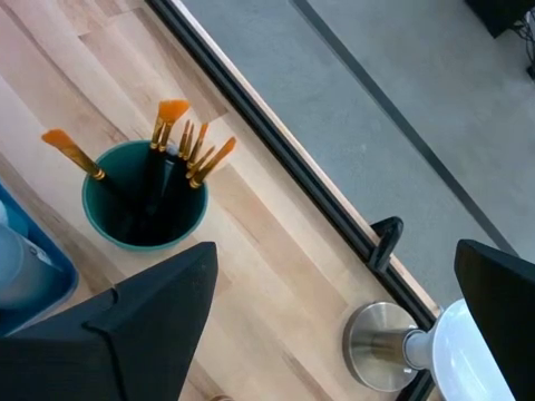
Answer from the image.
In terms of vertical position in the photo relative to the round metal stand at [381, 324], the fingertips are further up.
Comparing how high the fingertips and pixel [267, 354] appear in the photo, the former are higher.
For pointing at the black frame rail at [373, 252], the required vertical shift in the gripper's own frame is down.
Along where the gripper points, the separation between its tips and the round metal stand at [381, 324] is 25.5 centimeters.
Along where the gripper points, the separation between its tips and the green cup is 17.6 centimeters.
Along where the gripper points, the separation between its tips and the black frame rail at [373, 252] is 31.0 centimeters.
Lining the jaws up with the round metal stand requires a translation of 7.2 centimeters right and 23.7 centimeters down.
